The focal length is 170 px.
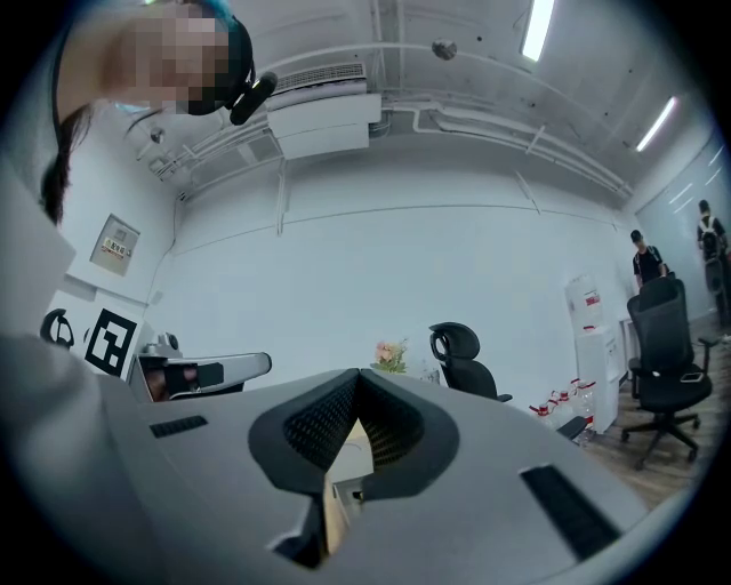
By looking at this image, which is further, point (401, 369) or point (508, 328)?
point (508, 328)

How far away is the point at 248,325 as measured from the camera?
113.9 cm

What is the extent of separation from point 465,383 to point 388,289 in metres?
0.720

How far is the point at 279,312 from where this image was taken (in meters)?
1.154

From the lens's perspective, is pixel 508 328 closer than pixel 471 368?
No

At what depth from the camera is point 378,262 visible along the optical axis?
1222 mm

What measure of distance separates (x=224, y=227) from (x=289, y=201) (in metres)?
0.767

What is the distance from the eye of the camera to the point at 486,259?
1170mm

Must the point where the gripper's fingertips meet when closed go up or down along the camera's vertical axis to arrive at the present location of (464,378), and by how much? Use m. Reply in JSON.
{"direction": "down", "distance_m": 0.315}

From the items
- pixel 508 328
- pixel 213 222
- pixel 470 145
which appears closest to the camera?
pixel 508 328

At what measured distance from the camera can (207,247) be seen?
1.428 m

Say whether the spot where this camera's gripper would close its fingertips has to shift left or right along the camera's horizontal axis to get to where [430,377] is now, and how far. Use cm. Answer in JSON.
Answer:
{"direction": "right", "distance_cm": 33.2}

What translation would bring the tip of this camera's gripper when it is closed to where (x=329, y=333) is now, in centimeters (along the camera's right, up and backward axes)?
(-21.3, -25.0, -97.9)

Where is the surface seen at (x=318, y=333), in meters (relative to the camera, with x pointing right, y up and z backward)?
(-0.297, -0.306, -1.091)

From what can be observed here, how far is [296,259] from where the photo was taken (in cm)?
127.7

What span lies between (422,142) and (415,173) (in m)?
0.660

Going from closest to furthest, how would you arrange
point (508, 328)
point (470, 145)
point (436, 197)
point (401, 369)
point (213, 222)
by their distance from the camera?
point (401, 369), point (508, 328), point (436, 197), point (213, 222), point (470, 145)

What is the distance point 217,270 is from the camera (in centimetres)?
132.1

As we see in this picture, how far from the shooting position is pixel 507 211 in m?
1.304

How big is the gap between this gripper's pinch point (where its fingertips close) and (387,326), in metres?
1.003

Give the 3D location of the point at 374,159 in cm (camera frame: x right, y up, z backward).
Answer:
(11.6, 138.3, -163.3)

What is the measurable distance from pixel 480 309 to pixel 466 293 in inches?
5.83

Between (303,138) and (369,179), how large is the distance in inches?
29.34

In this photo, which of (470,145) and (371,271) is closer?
(371,271)

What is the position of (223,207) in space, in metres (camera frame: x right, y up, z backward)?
(-1.622, 0.916, -1.573)

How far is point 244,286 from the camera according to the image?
1244 millimetres

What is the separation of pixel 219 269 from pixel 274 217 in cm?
70.3
